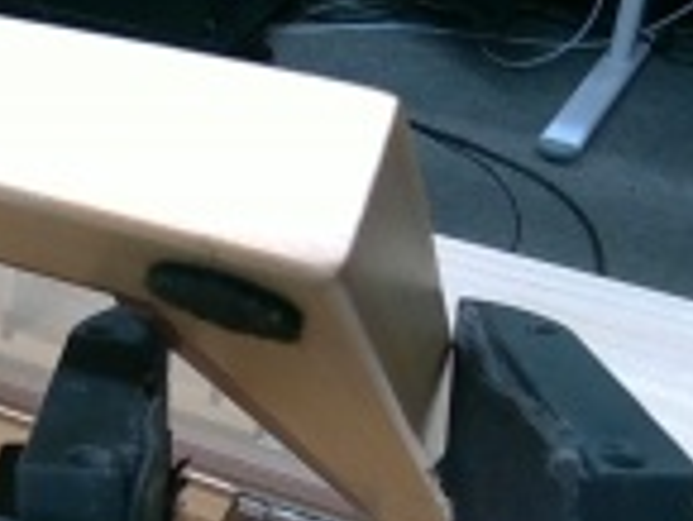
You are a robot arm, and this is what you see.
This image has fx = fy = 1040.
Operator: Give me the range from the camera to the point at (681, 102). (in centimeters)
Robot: 209 cm
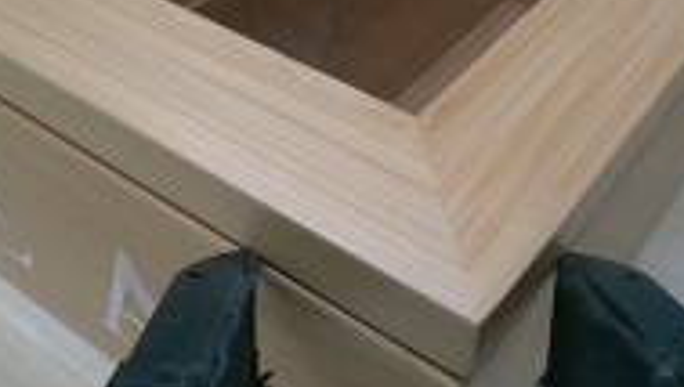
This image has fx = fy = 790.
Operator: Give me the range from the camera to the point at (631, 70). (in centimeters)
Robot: 10 cm
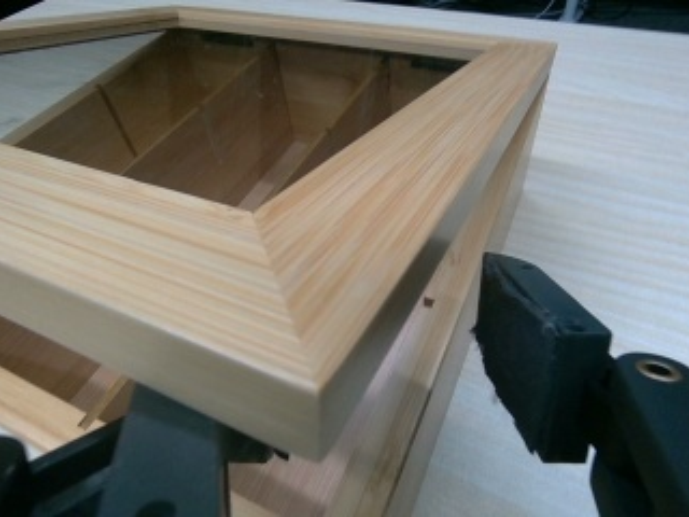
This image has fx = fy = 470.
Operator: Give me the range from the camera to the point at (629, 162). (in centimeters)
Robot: 28 cm
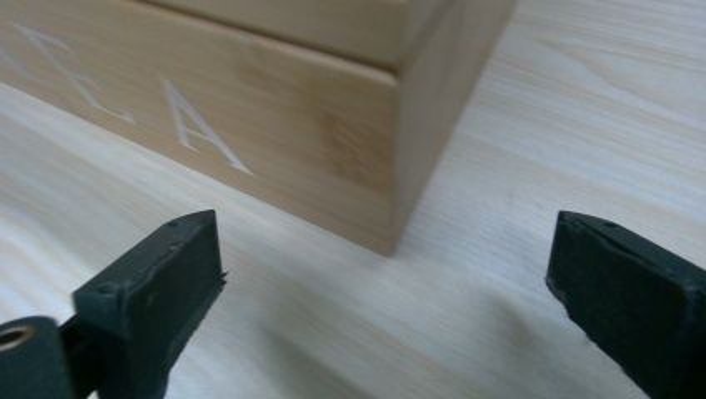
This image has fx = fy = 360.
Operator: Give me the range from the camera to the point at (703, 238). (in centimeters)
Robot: 12 cm
